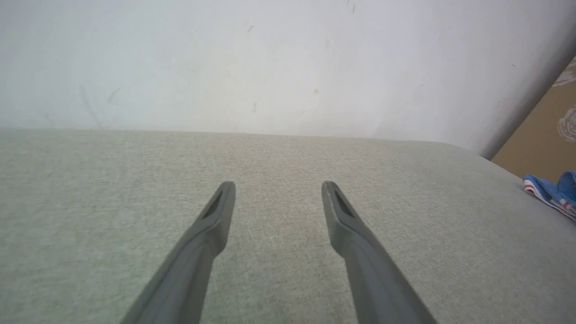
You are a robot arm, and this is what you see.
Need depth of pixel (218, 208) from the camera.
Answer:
9cm.
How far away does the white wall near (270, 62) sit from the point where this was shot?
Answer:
39cm.
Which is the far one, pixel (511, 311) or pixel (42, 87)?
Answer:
Pixel (42, 87).
